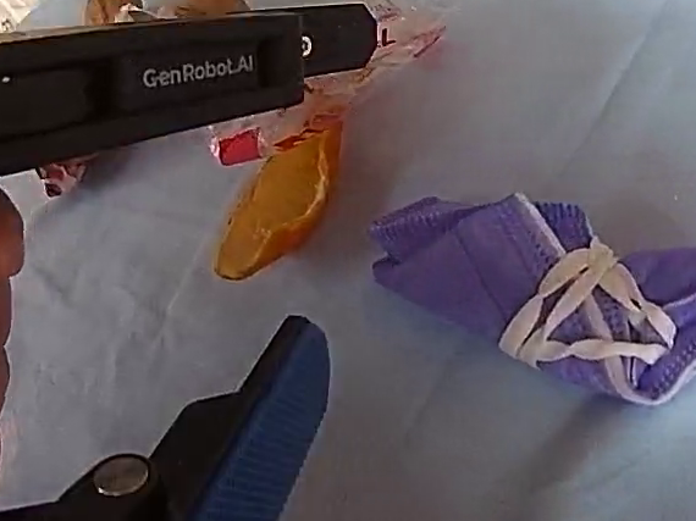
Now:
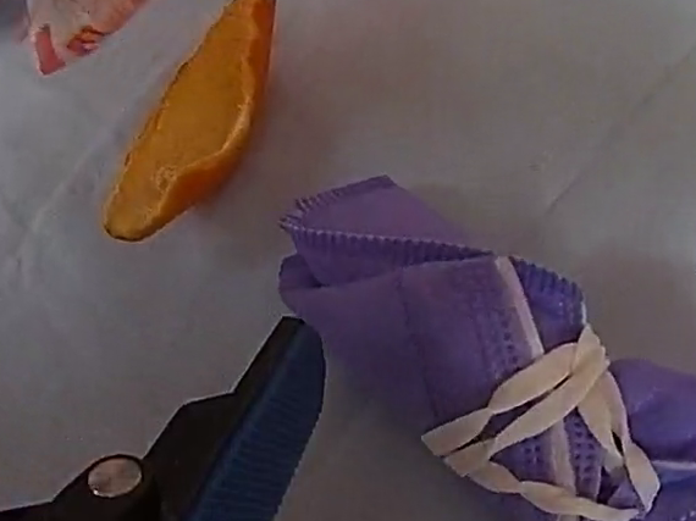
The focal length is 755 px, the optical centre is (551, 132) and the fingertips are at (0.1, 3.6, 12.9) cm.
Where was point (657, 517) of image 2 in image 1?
[679, 347]
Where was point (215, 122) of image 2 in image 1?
[299, 196]
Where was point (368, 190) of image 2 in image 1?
[421, 205]
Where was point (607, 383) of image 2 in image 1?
[619, 269]
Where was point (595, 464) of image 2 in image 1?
[622, 320]
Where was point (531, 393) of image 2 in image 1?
[564, 279]
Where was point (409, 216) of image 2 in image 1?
[456, 205]
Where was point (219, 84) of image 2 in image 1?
[297, 169]
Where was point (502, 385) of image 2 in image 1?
[543, 279]
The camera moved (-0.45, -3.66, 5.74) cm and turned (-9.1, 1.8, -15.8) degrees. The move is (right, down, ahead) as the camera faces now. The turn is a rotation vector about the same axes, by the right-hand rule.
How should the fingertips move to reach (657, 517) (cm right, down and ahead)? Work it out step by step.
In image 1: (679, 347)
Lens distortion: too large to triangulate
Depth ≈ 11.2 cm
Right of the camera ≈ 1.7 cm
Down from the camera ≈ 6.4 cm
From the fingertips = (right, down, depth) - fingertips = (1.7, 6.4, 11.2) - (0.1, 3.6, 12.9) = (1.6, 2.8, -1.7) cm
Between the fingers? no
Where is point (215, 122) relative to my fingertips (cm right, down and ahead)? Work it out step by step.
In image 1: (299, 196)
Lens distortion: noticeable, but triangulation still works here
With the camera's turn undone = (299, 196) rotated by (9.1, -1.8, 15.8) degrees = (279, 2)
Disparity in y = 2 - 122 = -120 px
Pixels from centre = 2 - 132 = -130 px
Depth = (focal length · move down - pixels from centre · move ahead) / disparity = (755 · (-3.66) - (-130) · 5.74) / (-120) = (-2763.3 - (-746.2)) / (-120) = -2017.1 / (-120) = 16.8 cm
Right of the camera ≈ -8.0 cm
Down from the camera ≈ -0.2 cm
From the fingertips = (right, down, depth) - fingertips = (-8.0, -0.2, 16.8) - (0.1, 3.6, 12.9) = (-8.1, -3.8, 3.9) cm
Between the fingers? no
